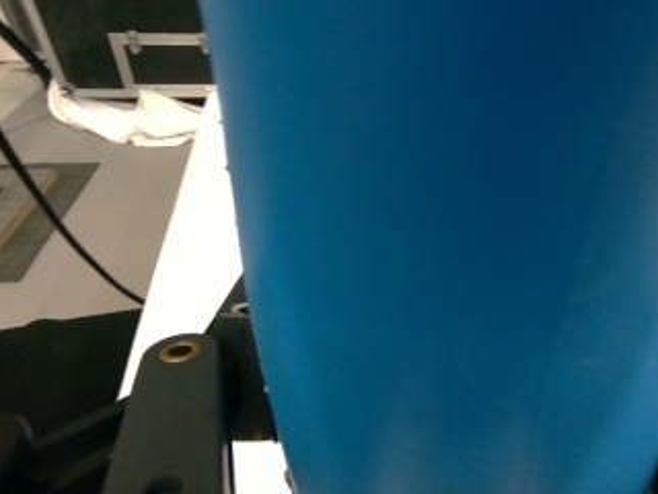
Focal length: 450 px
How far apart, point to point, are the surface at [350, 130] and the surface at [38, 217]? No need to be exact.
1.7 m
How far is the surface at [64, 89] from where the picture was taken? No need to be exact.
2.0 m
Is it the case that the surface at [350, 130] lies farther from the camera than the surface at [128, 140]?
no
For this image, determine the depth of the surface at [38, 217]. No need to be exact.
1.5 m
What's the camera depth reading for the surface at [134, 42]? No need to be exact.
1.9 m
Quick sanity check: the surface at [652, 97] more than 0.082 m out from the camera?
no
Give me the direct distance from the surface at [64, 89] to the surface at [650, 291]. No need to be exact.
2.4 m
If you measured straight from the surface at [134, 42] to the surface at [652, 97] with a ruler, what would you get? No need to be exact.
2.2 m
